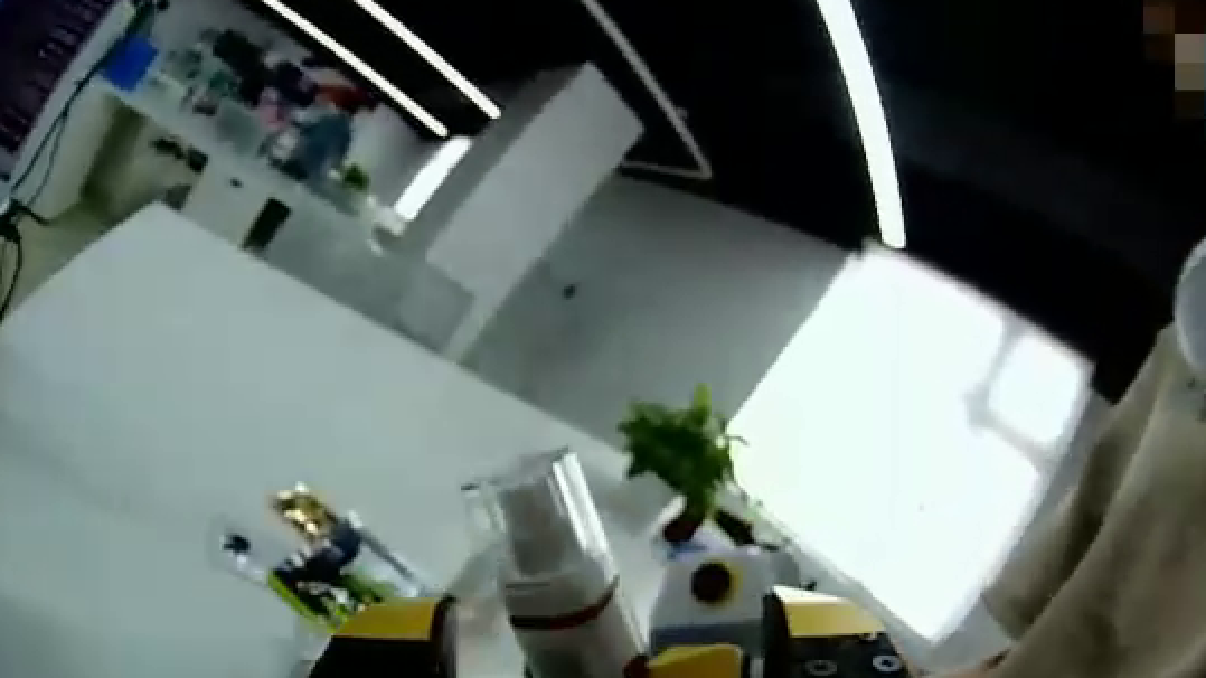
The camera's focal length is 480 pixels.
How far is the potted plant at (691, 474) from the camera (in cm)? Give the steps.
Real size: about 34.1 cm
Opposite edges: (651, 404), (715, 514)
Apparent size = sqrt((715 - 651)^2 + (514 - 404)^2) = 127 px
Depth = focal length * real size / apparent size = 480 * 34.1 / 127 = 128.9 cm
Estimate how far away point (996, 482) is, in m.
1.780
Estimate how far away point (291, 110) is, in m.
3.299
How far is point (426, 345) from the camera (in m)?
2.098
